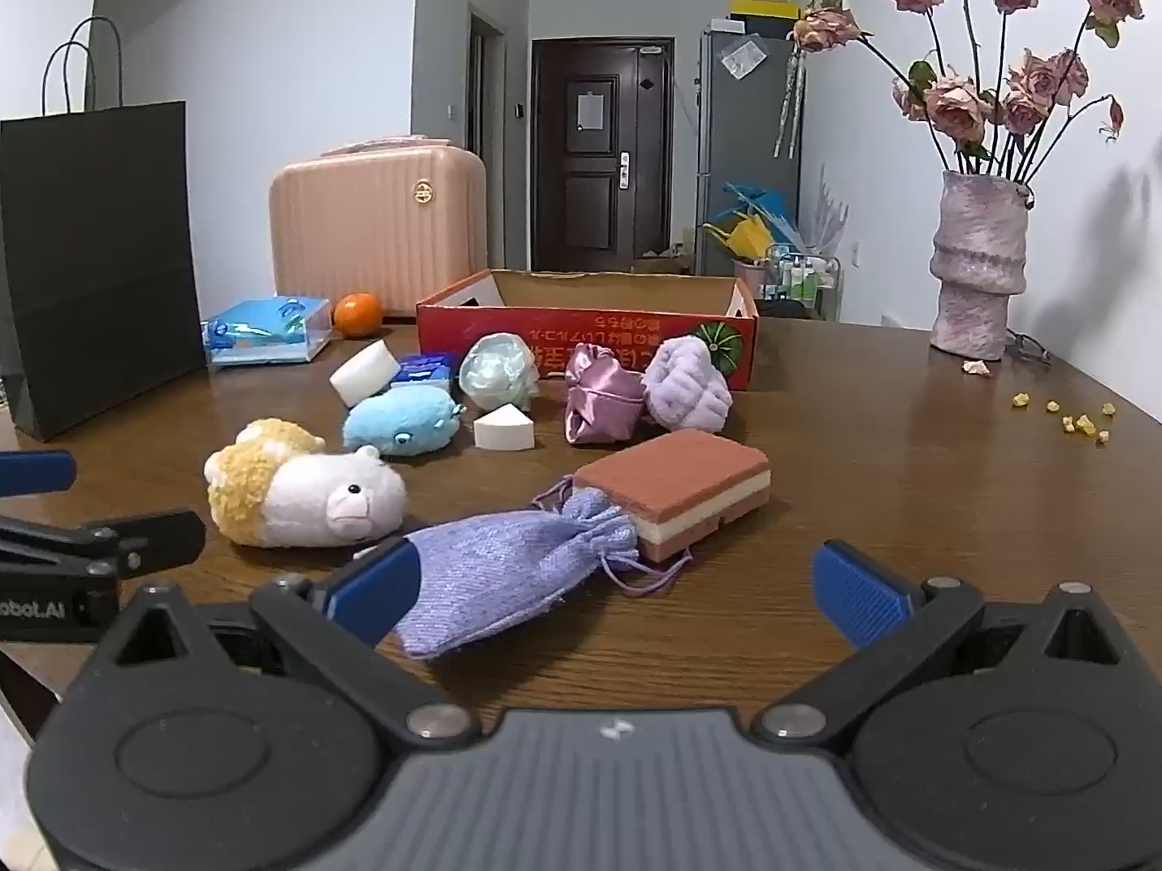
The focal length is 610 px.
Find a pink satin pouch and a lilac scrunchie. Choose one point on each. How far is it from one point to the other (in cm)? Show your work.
Pink satin pouch: pixel (602, 392), depth ~ 43.3 cm
Lilac scrunchie: pixel (687, 383), depth ~ 43.3 cm
Difference in the image plane ~ 6.1 cm
Depth difference = 43.3 - 43.3 = 0.0 cm
Distance = sqrt(difference in the image plane**2 + depth difference**2) = sqrt(6.1**2 + 0.0**2) = 6.1 cm
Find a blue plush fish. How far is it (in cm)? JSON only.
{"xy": [401, 421], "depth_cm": 40.5}
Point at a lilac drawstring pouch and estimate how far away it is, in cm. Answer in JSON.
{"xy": [503, 570], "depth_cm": 24.1}
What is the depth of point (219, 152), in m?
2.768
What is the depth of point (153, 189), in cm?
49.2
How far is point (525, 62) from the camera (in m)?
4.386
